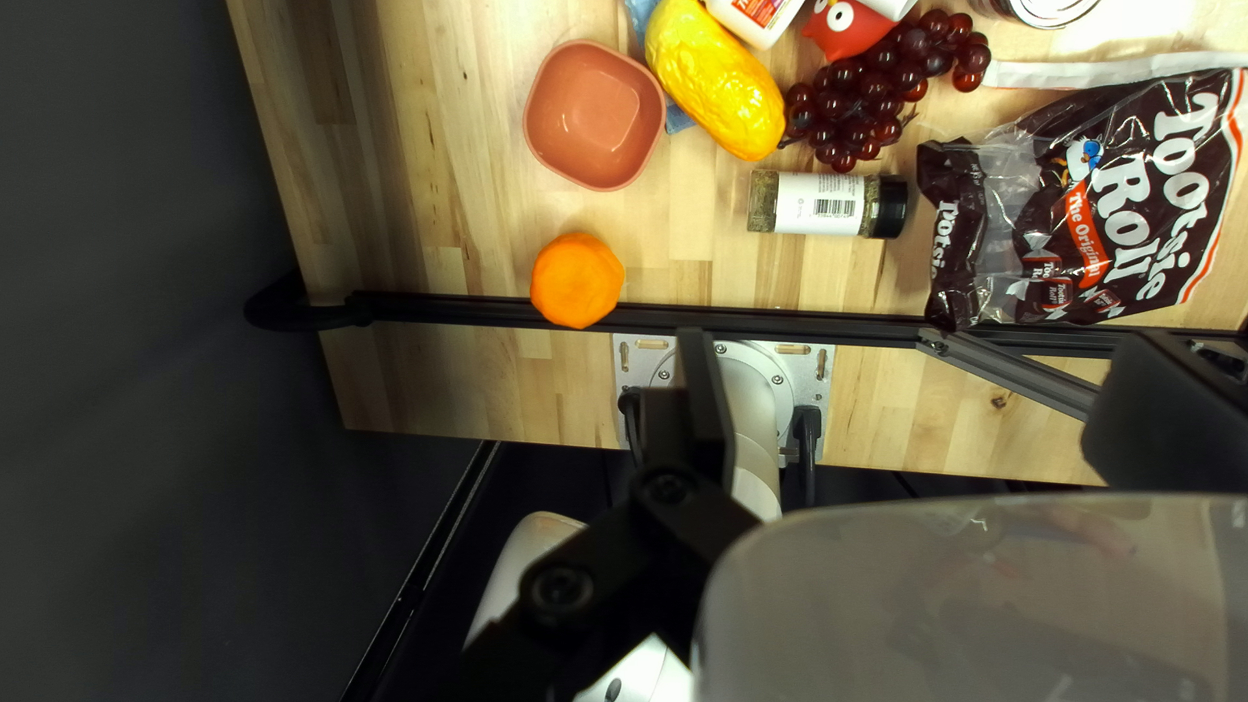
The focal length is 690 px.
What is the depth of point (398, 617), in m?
0.842
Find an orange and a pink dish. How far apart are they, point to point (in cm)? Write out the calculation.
Orange: pixel (578, 269), depth ≈ 51.7 cm
Pink dish: pixel (595, 110), depth ≈ 49.7 cm
Difference in the image plane ≈ 11.3 cm
Depth difference = 51.7 − 49.7 = 2.0 cm
Total distance = √(difference in the image plane² + depth difference²) = √(11.3² + 2.0²) = 11.5 cm
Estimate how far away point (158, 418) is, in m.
0.516
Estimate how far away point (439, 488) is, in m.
0.986
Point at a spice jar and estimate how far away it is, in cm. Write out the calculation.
Pixel: (803, 203)
Opposite edges: (748, 200), (906, 208)
Apparent size = √((906 − 748)² + (208 − 200)²) = 158 px
Actual size ≈ 10.7 cm
Distance = focal length × actual size / apparent size = 690 × 10.7 / 158 = 46.7 cm
